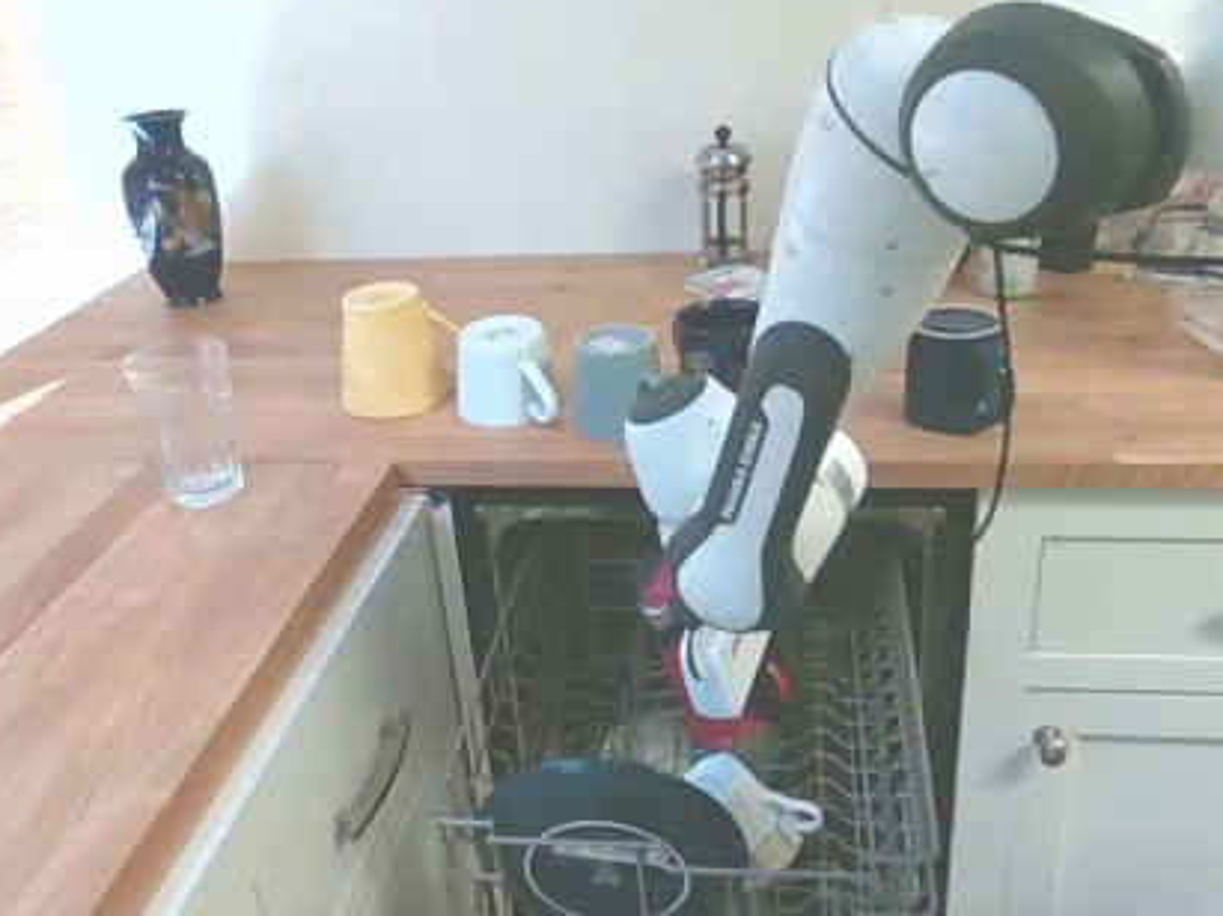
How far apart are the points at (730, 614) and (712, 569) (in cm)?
15.0
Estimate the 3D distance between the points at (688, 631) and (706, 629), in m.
0.022
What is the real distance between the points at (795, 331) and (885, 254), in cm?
6.8
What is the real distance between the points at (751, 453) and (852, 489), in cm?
13.2
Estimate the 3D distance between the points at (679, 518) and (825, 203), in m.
0.299
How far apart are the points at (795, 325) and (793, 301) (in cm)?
1.9
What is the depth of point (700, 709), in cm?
93.5
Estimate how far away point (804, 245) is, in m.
0.720
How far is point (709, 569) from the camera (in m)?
0.803
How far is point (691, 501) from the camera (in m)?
0.892
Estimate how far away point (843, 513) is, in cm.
83.2
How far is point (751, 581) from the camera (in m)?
0.788
